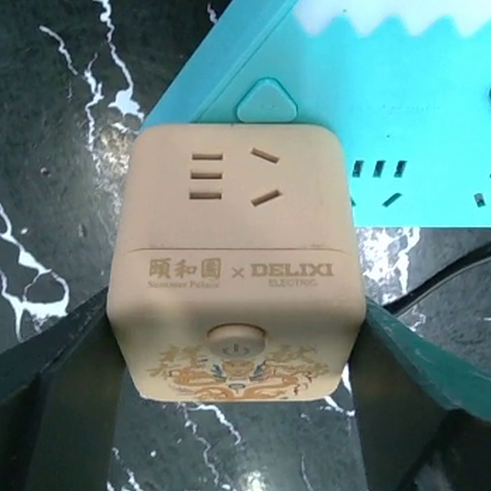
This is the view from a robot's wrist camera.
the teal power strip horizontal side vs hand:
right
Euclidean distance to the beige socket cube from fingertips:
3.5 centimeters
